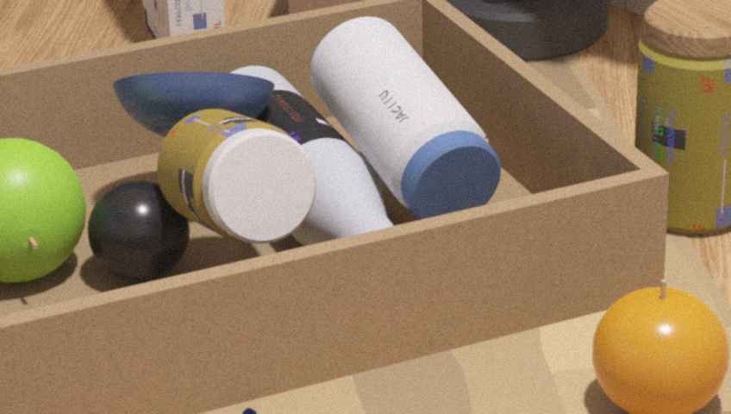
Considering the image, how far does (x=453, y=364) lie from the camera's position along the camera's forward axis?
1.056 m

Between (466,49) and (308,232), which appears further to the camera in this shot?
(466,49)

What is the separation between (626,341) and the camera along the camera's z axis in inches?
38.44

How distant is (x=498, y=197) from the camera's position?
1.215 meters

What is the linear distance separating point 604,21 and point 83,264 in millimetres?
455

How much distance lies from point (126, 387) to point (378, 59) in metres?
0.263

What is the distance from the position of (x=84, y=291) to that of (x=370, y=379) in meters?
0.183

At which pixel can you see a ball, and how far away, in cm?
[137,231], 110.1 cm

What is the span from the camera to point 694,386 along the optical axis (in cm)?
97.5

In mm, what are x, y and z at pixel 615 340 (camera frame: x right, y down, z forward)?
(121, 64, 981)

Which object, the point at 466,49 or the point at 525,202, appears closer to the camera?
the point at 525,202

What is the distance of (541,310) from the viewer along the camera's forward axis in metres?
1.082

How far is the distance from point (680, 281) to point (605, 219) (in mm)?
79

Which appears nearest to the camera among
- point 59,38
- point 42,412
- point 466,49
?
point 42,412

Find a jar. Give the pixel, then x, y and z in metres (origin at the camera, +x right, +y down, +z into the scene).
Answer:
[236, 176], at (-0.065, -0.016, 1.031)

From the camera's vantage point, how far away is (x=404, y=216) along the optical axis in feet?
3.928

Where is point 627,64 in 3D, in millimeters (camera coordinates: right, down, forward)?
(180, -98, 1394)

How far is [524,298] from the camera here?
3.525ft

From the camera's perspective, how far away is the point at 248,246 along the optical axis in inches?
46.03
